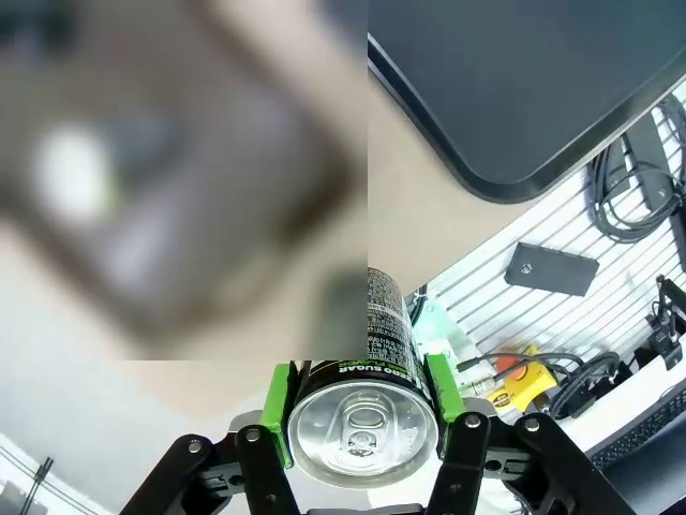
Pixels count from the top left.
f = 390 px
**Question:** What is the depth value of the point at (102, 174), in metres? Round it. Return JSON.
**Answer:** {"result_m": 0.28}

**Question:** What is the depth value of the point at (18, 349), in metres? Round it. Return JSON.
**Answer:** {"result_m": 0.39}

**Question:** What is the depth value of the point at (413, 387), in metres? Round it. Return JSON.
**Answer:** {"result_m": 0.12}

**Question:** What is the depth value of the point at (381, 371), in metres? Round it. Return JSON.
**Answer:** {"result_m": 0.12}

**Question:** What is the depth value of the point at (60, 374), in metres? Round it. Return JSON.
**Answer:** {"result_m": 0.42}

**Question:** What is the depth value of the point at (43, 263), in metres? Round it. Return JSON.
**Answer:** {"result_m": 0.32}

